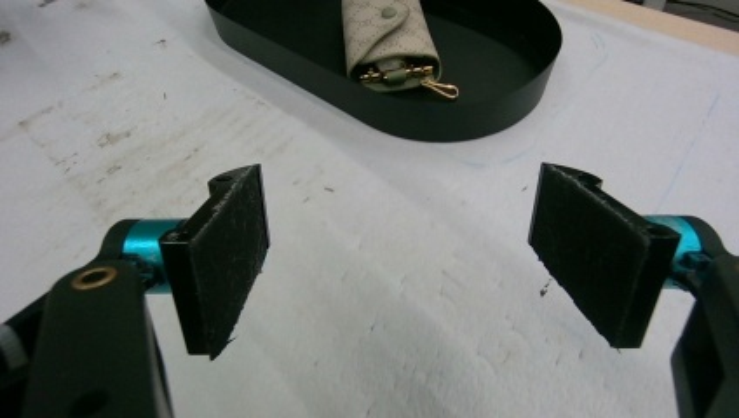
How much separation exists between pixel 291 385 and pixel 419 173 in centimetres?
12.6

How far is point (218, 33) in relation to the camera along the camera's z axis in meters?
0.308

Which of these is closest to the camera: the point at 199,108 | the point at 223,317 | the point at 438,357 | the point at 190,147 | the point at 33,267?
the point at 223,317

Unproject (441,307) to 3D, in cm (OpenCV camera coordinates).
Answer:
(3.2, 4.4, 16.9)

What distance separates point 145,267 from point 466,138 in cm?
19.0

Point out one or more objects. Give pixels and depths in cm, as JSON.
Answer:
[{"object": "tray", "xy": [513, 105], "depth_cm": 21.8}, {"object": "gold clasp", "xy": [441, 86], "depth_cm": 25.1}, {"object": "pouch", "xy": [379, 30], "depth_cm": 24.6}]

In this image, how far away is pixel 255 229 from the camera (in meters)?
0.102

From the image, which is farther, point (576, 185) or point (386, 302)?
point (386, 302)

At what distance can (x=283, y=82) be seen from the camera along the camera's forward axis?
274 mm

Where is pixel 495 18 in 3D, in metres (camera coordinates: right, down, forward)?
(0.099, -0.149, 0.294)

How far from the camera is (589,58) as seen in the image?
0.890 feet

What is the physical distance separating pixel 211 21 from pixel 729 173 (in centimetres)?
38.7

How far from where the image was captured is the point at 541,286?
0.563 ft

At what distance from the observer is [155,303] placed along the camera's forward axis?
6.97 inches

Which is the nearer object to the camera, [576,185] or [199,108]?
[576,185]

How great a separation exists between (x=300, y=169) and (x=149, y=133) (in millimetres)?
113

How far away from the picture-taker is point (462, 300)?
17.0 cm

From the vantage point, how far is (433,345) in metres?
0.159
